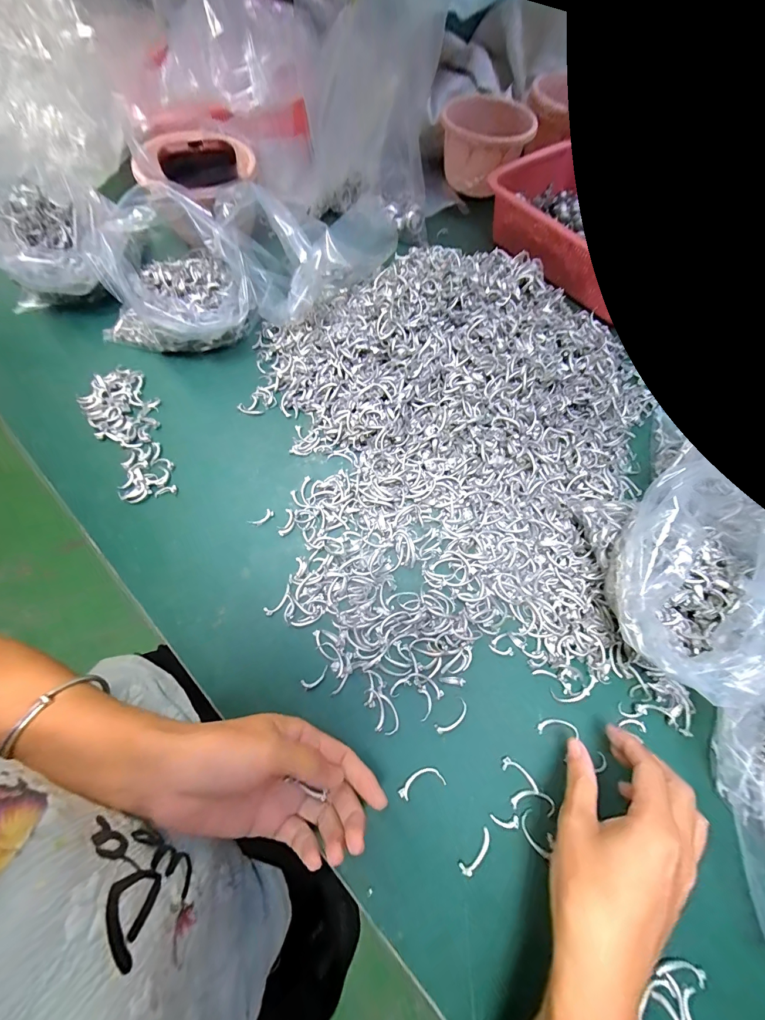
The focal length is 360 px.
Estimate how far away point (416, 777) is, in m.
0.26
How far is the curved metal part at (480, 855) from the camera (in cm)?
24.6
